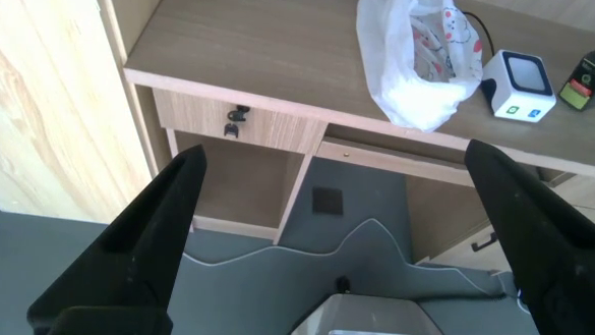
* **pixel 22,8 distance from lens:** 426 millimetres
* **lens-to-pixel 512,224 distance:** 99 millimetres
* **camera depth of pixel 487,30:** 731 millimetres
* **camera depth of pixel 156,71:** 488 millimetres
